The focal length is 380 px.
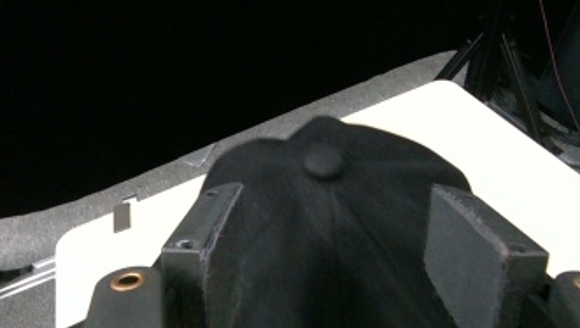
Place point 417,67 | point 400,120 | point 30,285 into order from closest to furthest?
point 400,120 → point 30,285 → point 417,67

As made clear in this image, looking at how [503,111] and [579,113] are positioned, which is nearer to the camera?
[579,113]

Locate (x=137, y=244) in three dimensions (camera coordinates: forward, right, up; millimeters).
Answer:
(461, -185, -98)

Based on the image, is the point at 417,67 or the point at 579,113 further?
the point at 417,67

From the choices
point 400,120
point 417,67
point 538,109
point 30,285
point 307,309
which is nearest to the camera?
point 307,309

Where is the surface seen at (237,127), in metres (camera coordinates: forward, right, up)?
(1.271, -0.173, 0.120)

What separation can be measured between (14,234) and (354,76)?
1278mm

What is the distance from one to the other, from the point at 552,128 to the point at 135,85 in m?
1.370

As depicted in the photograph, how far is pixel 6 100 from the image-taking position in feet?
3.148

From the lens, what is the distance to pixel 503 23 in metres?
1.243

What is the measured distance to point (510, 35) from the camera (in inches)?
49.68

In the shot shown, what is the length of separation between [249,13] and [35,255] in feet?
3.317

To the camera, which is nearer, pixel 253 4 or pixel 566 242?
pixel 566 242

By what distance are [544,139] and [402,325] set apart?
4.725ft

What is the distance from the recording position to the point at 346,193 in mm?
141

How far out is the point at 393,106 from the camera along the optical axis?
563 millimetres

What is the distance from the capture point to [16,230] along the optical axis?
1306 mm

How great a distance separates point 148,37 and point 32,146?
448 mm

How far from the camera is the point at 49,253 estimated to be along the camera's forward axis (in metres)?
1.220

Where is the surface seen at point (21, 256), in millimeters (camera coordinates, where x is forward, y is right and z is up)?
(1225, -865, -301)

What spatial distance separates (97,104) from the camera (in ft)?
3.438

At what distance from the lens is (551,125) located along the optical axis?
1.329 metres

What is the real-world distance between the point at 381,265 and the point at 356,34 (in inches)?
46.37
